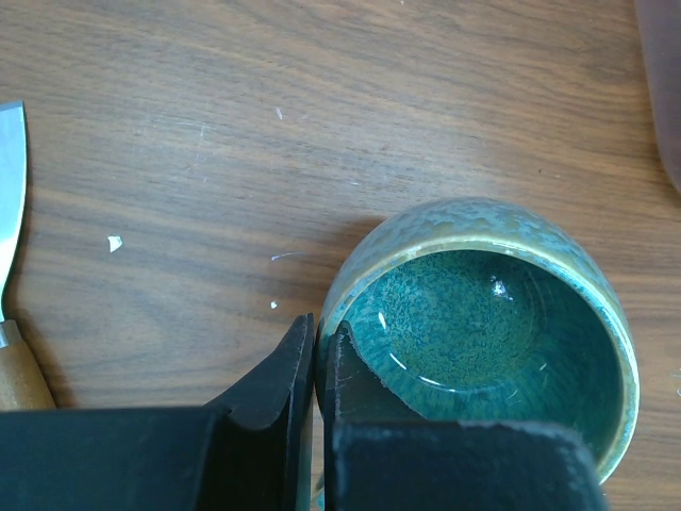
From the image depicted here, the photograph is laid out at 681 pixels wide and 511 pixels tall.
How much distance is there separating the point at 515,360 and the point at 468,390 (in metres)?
0.02

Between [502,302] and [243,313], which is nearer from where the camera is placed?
[502,302]

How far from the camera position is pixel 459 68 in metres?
0.23

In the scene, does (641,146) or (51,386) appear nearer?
(51,386)

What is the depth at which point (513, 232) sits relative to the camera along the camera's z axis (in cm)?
11.7

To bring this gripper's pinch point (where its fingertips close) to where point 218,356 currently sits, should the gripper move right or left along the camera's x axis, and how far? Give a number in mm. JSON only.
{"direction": "left", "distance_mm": 62}

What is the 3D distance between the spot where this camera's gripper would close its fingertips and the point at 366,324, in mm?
24

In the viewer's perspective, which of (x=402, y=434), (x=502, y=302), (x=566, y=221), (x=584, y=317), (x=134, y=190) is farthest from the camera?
(x=566, y=221)

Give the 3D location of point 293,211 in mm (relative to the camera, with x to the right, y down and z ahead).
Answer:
(-29, -26, 226)

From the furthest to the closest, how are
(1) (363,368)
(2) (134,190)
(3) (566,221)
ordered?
(3) (566,221) > (2) (134,190) > (1) (363,368)

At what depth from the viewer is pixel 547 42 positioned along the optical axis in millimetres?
243

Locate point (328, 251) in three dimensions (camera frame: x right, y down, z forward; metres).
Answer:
(-0.011, -0.004, 0.231)

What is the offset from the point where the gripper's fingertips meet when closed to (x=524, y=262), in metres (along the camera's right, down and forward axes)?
(0.074, -0.023, 0.006)

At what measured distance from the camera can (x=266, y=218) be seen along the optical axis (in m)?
0.22

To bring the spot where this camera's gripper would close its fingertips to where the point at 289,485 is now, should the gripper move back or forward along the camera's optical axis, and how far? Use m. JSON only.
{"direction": "back", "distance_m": 0.088}

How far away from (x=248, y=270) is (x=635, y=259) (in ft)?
0.81

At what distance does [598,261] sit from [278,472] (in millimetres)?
271

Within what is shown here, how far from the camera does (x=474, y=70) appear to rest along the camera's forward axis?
9.30 inches

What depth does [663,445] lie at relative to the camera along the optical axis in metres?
0.29

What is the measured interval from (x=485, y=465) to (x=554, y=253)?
0.312 ft

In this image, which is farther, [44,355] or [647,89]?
[647,89]

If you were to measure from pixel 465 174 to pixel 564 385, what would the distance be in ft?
0.45

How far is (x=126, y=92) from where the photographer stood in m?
0.21

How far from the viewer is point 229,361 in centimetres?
22.8

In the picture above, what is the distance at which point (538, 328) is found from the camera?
6.19 inches

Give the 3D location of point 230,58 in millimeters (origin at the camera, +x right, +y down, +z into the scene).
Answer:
(-60, -104, 213)

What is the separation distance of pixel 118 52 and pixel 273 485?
0.734 ft
